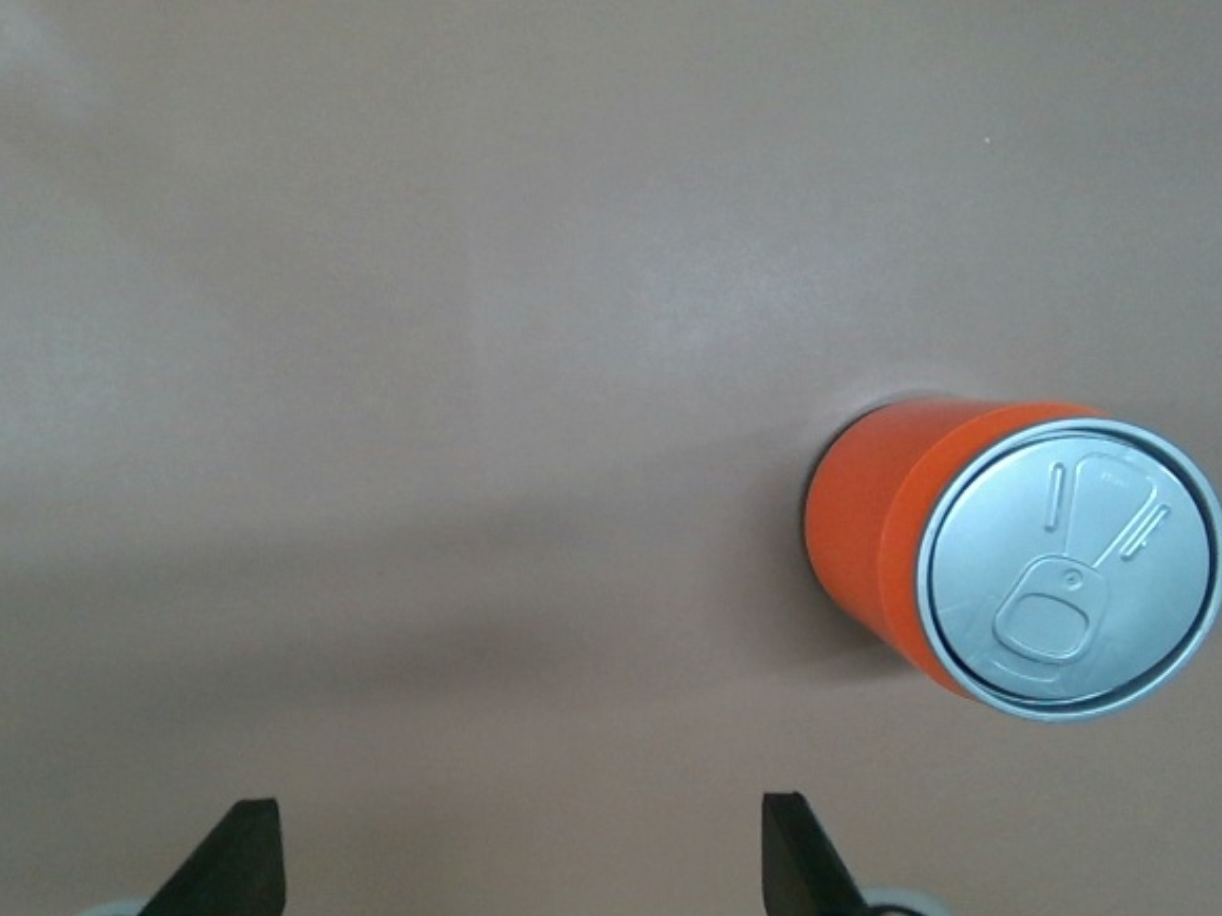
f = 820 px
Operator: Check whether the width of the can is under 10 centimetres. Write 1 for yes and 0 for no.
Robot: 0
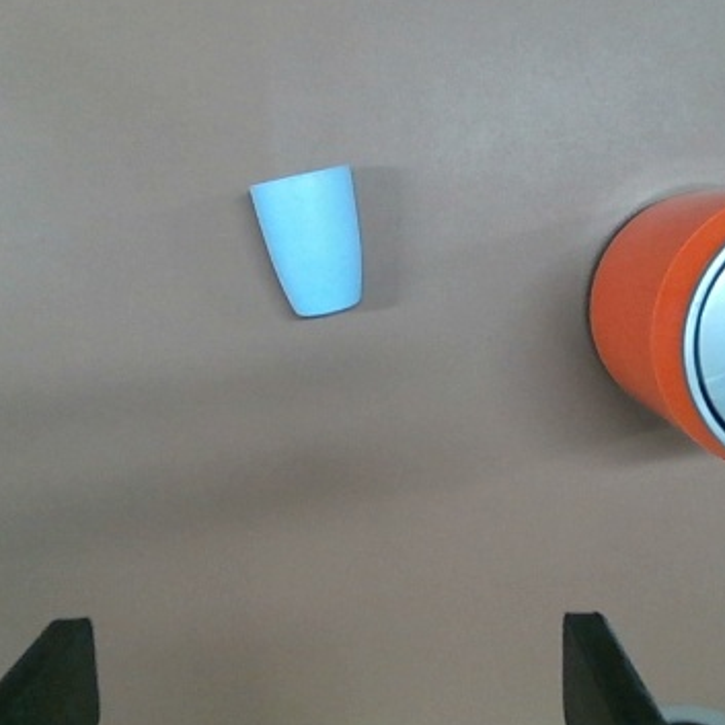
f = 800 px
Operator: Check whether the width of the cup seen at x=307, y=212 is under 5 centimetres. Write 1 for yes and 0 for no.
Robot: 0
